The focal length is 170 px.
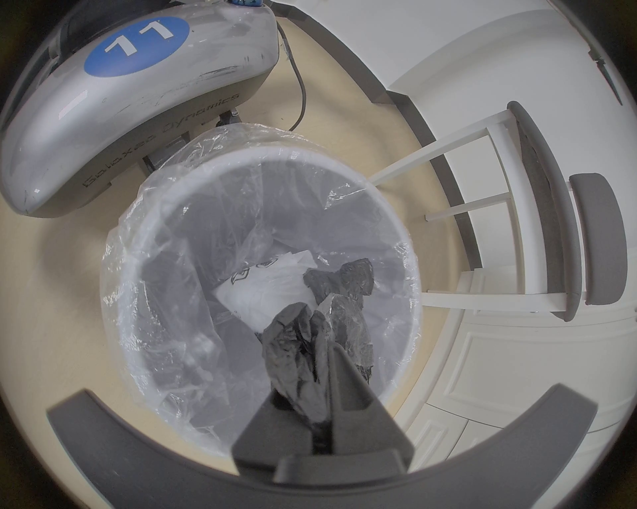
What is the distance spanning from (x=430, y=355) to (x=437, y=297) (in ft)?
1.85

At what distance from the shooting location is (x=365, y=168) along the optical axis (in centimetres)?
50.1

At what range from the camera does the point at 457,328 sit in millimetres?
623

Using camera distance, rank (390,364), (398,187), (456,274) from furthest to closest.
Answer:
(456,274), (398,187), (390,364)

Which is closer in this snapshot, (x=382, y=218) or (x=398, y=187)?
(x=382, y=218)

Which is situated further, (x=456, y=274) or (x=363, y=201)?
(x=456, y=274)

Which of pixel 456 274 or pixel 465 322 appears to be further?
pixel 456 274

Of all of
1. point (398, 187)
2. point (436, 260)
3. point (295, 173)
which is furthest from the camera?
point (436, 260)

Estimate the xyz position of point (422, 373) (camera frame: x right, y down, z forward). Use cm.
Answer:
(43.8, 50.0, 56.6)

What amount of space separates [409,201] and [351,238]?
0.58 meters

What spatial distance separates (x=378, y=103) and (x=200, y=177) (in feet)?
3.12

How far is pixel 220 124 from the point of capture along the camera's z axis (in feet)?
0.72

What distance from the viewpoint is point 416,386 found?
0.54 meters

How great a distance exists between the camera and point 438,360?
1.869ft

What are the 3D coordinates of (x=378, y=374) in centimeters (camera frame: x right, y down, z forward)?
(5.6, 11.3, 13.7)

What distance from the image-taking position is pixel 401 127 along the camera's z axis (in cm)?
70.2

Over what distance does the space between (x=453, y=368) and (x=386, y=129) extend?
40.66 inches

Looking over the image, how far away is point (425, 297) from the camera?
30.0 centimetres

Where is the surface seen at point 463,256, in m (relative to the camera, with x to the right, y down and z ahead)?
(0.943, 0.009, 0.917)

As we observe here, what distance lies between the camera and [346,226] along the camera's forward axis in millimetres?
168

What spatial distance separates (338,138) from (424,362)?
91.4 cm

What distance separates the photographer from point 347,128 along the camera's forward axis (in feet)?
1.62

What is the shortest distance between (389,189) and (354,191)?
1.653 ft
